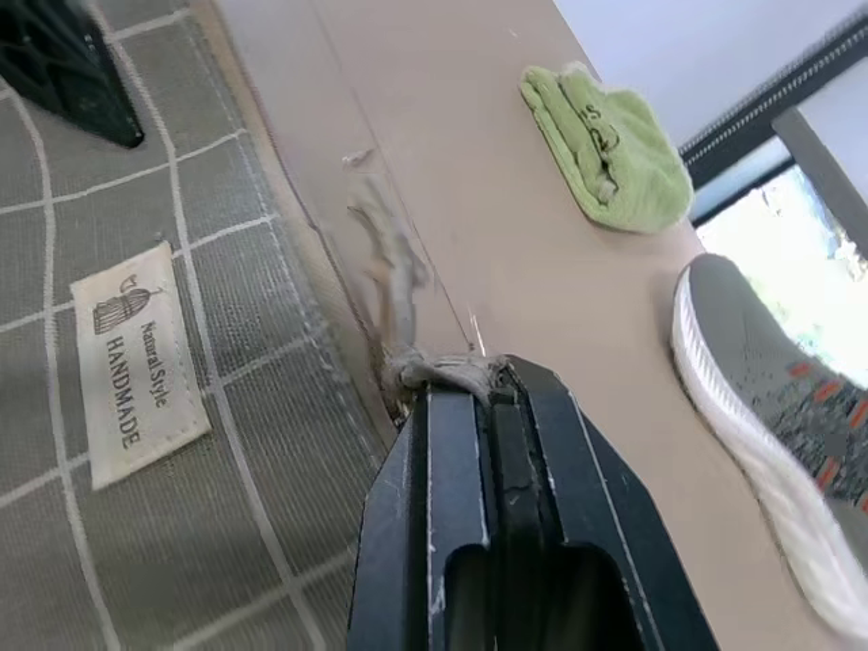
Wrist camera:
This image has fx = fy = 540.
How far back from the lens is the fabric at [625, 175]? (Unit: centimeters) 36.0 centimeters.
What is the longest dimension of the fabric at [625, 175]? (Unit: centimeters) 13.8 centimeters.
